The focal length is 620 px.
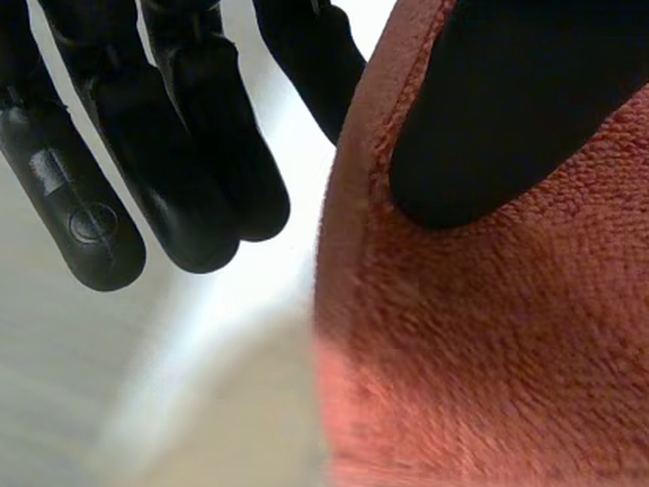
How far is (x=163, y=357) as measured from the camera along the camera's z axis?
2.042 ft

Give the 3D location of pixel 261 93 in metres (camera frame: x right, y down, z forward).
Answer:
(-0.067, -0.157, 0.650)

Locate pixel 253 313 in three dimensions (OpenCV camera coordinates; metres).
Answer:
(-0.063, 0.063, 0.539)

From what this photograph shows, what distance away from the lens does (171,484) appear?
14.96 inches

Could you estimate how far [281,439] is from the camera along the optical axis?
1.107ft

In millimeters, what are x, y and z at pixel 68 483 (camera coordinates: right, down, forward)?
(-258, 242, 586)

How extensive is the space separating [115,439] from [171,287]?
0.167 metres

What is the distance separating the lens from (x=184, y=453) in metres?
0.396

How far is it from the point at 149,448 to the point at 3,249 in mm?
248

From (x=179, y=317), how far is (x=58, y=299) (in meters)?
0.122

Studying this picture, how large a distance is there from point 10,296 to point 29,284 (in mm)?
20

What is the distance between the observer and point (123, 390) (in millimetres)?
605

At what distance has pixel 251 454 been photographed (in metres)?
0.345

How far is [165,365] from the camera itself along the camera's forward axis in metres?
0.624

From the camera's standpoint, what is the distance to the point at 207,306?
2.084ft

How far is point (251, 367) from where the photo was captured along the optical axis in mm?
405
